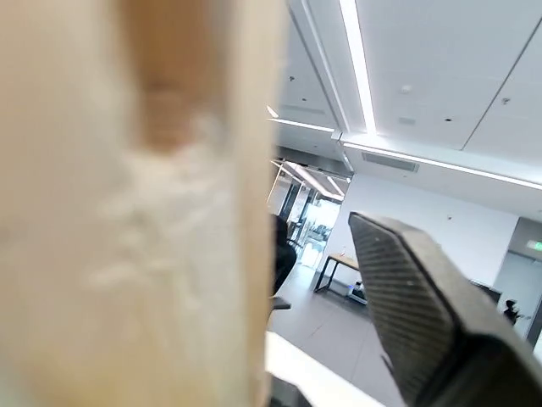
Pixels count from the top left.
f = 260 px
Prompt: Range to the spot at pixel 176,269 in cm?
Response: 9.5 centimeters

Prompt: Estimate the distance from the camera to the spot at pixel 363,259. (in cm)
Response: 8.4 centimeters

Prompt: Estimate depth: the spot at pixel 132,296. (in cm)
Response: 9.5 centimeters

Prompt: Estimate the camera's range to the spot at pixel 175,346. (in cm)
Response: 8.3 centimeters

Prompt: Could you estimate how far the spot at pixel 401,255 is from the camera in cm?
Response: 6.5 centimeters

